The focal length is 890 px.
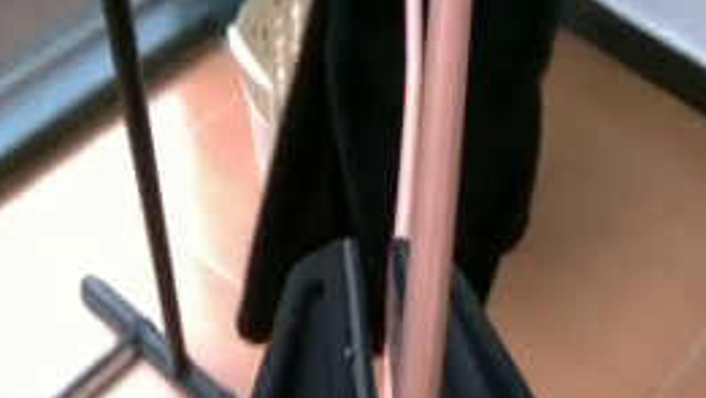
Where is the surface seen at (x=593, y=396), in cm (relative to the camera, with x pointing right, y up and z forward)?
(33.3, -27.5, 122.3)

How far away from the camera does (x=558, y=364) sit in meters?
1.252

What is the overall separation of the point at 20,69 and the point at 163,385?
1.890 feet

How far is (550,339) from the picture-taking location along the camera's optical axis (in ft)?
4.189

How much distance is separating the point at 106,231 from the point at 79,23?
0.360 meters

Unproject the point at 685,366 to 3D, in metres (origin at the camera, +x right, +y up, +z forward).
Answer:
(0.472, -0.240, 1.261)

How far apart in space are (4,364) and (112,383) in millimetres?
155

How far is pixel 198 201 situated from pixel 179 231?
0.065 m

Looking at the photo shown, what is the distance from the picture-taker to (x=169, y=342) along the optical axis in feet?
3.627

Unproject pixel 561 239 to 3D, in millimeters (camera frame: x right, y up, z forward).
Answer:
(320, -65, 1393)

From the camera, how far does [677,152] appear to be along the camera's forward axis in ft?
5.020

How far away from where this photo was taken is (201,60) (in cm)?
160.1

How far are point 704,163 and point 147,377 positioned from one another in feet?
3.206

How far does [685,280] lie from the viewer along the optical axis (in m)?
1.360

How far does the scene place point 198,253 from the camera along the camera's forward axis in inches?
52.23

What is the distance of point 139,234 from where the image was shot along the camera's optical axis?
1.339m

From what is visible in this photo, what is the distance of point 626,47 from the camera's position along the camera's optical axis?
163.1 centimetres
